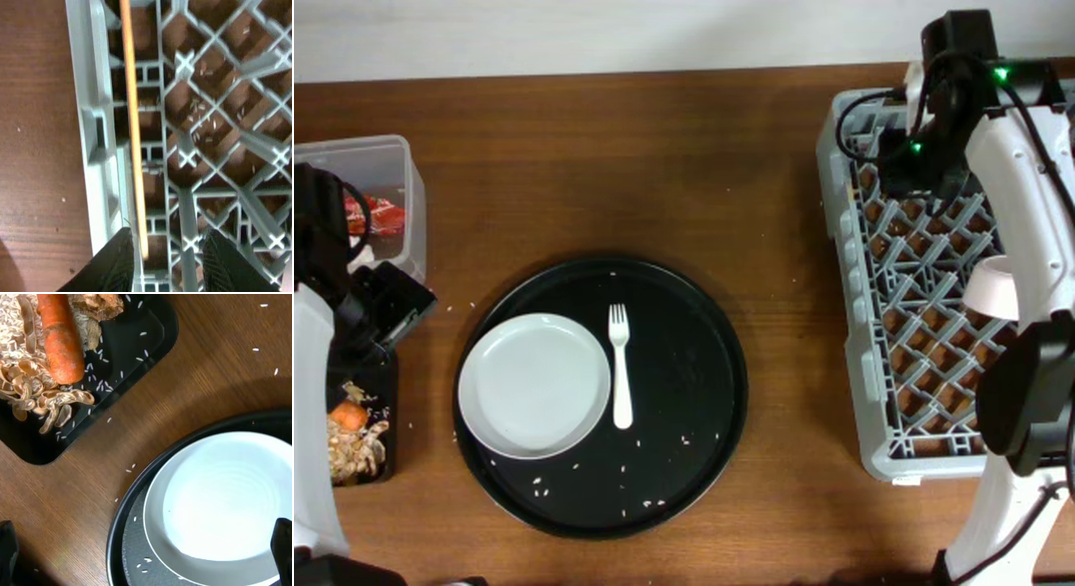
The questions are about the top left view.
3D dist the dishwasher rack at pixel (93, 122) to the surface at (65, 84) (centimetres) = 11
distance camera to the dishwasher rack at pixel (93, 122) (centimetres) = 16
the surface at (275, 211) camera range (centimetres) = 24
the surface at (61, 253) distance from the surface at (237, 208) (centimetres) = 18
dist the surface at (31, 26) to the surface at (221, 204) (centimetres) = 24
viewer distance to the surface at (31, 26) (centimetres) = 25
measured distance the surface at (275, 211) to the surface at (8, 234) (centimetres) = 27
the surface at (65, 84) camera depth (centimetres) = 25
